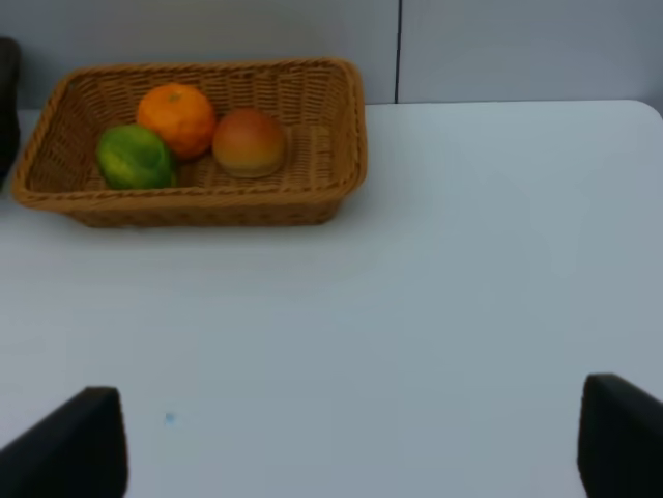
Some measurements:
### How long is the orange-tan basket, as best you can tell, in metres?
I'd guess 0.294 meters.

### Calculate the distance from the orange-tan basket at (314,95) to the fruit at (173,109). (Unit: metres)
Best guess: 0.140 meters.

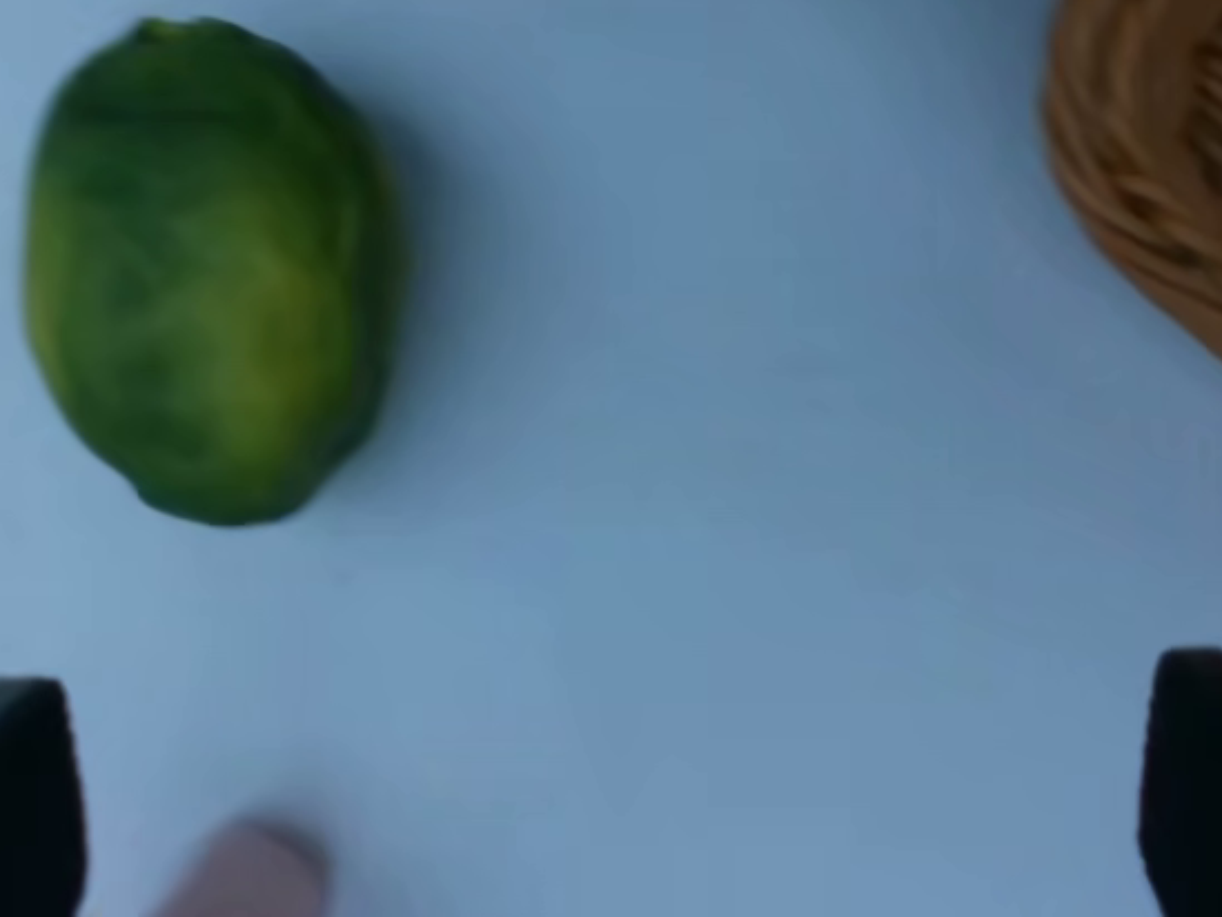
### Calculate the distance from the green round fruit at (217,254) to the orange-tan basket at (1160,87). (Unit: metres)
Best guess: 0.156 meters.

